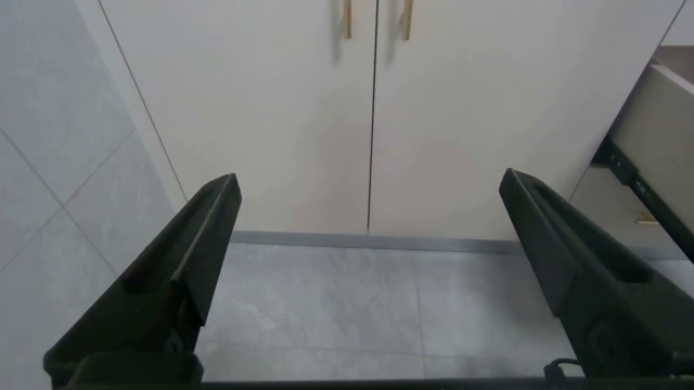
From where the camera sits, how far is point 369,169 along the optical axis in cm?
71.8

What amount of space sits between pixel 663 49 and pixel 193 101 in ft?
2.485

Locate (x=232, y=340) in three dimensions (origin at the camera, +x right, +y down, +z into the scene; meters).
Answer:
(-0.261, 0.324, 0.806)

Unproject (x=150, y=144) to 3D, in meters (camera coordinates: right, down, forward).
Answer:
(-0.389, -0.108, 0.697)

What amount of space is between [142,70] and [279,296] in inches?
22.57

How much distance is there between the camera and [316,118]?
63.9cm

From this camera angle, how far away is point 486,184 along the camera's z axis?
726 millimetres

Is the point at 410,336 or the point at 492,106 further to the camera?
the point at 410,336

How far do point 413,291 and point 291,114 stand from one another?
0.530 meters

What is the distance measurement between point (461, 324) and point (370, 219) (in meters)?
0.325

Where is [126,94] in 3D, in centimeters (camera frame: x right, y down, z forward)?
(-39.1, -18.5, 62.2)

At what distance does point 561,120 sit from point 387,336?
0.566m

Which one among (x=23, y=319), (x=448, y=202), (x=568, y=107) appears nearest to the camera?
(x=23, y=319)

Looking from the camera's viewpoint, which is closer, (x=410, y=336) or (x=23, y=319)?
(x=23, y=319)

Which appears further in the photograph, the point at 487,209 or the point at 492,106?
the point at 487,209

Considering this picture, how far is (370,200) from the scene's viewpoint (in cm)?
78.2

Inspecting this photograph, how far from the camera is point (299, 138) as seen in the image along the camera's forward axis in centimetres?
67.1

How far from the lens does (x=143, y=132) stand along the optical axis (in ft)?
2.222

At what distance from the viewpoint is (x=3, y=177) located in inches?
17.10

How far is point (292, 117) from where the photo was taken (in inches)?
25.17

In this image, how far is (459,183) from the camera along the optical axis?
72.9 cm

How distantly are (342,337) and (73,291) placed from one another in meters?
0.522

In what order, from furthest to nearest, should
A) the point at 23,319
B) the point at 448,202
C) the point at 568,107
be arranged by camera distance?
the point at 448,202
the point at 568,107
the point at 23,319
